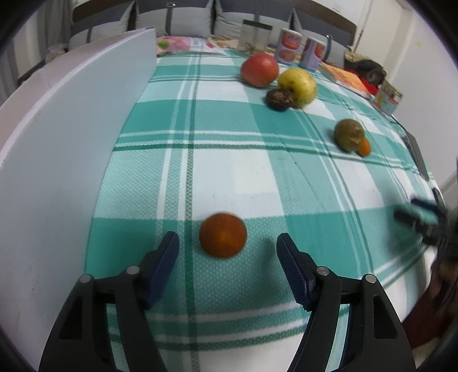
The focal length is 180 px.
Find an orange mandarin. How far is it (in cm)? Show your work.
Location: (222, 235)
Edges: (199, 231), (246, 239)
Apparent size = √((246 − 199)² + (239 − 231)²) = 48 px
Real size ≈ 3.2 cm
Depth = focal length × real size / apparent size = 180 × 3.2 / 48 = 12.0 cm
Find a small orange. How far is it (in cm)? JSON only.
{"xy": [364, 147], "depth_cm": 20.4}
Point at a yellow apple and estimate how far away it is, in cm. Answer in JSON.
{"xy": [298, 83], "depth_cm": 21.6}
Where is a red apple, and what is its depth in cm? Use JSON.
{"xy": [259, 69], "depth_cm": 23.7}
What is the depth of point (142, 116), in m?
0.195
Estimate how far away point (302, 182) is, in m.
0.168
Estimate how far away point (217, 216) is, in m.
0.119
